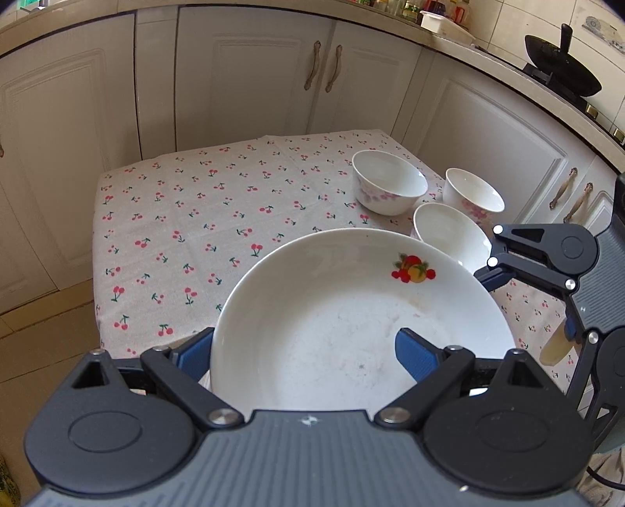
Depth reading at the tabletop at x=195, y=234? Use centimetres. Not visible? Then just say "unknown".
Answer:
29.7 cm
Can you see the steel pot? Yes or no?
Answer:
no
